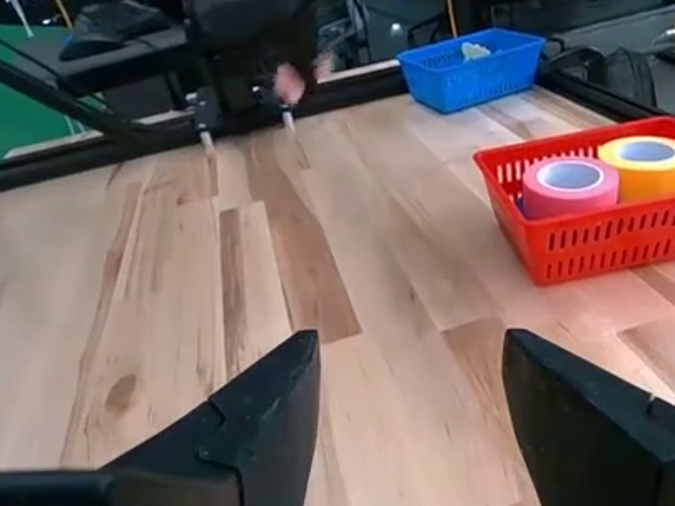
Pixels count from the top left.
depth at point (0, 445):
32.2 centimetres.
further back: point (520, 19) or point (10, 159):
Point (520, 19).
viewer distance to point (365, 242):
43.4 centimetres.
farther item, point (132, 186) vs point (461, 466):
Point (132, 186).
point (425, 364) range from camera:
30.9 centimetres.
Euclidean point (0, 445)–point (425, 364):
25.1 centimetres.
